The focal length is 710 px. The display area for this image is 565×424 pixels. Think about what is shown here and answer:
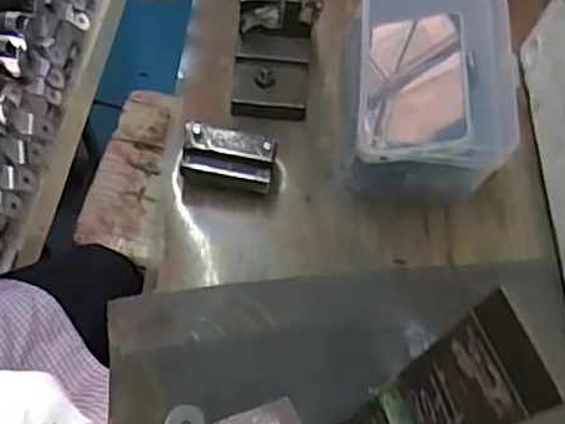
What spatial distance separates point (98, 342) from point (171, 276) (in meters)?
0.165

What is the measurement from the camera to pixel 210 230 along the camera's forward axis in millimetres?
562

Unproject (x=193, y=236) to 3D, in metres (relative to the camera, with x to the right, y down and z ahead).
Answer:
(-0.070, 0.019, 0.550)

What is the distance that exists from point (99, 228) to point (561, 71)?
2.039 feet

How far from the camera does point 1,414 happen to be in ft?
1.036

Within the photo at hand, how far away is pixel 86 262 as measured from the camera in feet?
2.350

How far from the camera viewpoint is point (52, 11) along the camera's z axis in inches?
27.76

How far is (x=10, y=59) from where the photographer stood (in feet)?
2.111

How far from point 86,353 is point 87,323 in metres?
0.027

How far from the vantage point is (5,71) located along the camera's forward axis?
2.156 feet

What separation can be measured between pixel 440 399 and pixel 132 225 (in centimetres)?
74.0

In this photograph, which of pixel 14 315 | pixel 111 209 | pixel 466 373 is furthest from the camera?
pixel 111 209

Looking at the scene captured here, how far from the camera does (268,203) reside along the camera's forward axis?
57.3 cm

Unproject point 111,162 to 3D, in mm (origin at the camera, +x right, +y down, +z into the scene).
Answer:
(-253, -73, 1032)

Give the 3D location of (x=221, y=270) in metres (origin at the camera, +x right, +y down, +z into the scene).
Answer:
(-0.047, 0.045, 0.541)

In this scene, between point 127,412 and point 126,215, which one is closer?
point 127,412

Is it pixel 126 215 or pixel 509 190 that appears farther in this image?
pixel 126 215

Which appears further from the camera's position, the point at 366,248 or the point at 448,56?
the point at 448,56

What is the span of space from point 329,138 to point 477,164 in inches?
4.77

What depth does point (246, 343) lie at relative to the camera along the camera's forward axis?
50.4 centimetres

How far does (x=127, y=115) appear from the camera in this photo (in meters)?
1.077

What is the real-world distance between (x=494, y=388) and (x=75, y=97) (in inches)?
28.45

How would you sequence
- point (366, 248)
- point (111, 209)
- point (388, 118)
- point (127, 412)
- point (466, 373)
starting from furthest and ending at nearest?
point (111, 209) → point (388, 118) → point (366, 248) → point (127, 412) → point (466, 373)
